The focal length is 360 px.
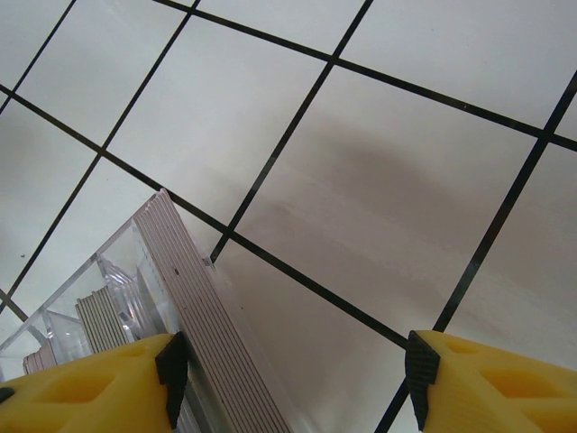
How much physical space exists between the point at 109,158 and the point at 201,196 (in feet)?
0.224

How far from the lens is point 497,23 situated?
0.518ft

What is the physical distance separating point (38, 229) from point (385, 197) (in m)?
0.198

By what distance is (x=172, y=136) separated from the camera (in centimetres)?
19.6

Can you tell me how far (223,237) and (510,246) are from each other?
0.123 m

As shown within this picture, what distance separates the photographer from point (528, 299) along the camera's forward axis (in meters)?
0.131

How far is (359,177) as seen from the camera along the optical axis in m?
0.160

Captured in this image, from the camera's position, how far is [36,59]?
24.6 cm

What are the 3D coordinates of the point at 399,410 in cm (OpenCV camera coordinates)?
(4.3, 7.2, 13.4)

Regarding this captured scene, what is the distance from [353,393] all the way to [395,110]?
0.404 feet

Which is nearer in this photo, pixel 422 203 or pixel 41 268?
pixel 422 203

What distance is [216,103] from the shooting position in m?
0.192

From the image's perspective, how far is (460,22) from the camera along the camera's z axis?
0.163m

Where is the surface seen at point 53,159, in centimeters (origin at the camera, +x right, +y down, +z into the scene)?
(-14.5, -3.8, 21.8)

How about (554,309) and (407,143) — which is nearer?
(554,309)

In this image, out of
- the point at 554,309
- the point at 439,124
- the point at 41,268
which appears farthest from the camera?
the point at 41,268

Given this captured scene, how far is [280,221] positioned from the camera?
166 millimetres

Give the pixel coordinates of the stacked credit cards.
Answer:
(206, 307)
